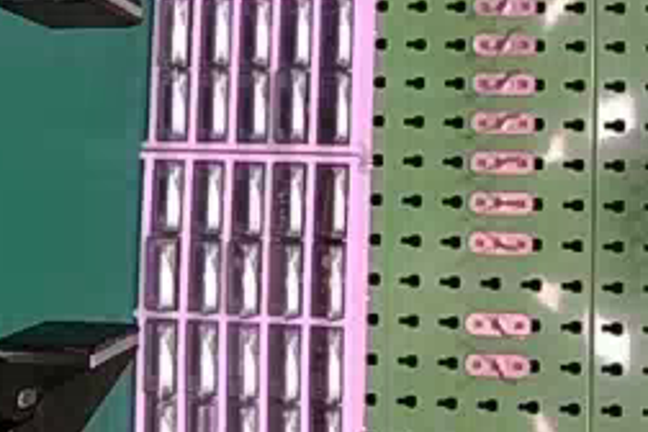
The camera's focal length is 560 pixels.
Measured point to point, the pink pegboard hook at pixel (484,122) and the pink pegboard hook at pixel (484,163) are 5.1 cm apart.
